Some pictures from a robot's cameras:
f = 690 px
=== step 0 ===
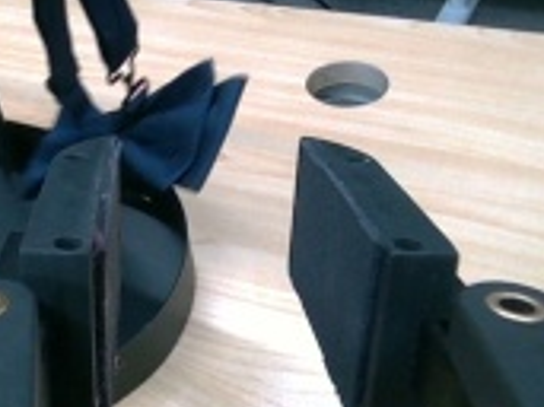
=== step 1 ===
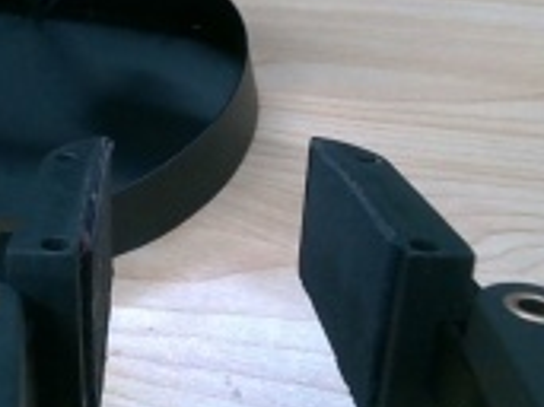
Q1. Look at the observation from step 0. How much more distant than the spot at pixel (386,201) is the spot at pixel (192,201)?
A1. approx. 28.1 cm

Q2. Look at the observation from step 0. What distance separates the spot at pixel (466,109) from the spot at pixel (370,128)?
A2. approx. 5.6 cm

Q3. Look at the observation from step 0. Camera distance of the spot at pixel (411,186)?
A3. approx. 37.1 cm

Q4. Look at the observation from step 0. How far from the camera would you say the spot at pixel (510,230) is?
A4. approx. 34.8 cm

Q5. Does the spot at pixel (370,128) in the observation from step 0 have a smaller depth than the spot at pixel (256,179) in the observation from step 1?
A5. no

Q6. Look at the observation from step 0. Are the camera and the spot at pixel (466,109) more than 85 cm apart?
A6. no

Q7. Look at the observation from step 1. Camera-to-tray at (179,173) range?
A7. approx. 23.1 cm

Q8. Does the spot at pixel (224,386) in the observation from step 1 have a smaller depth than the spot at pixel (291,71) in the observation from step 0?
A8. yes

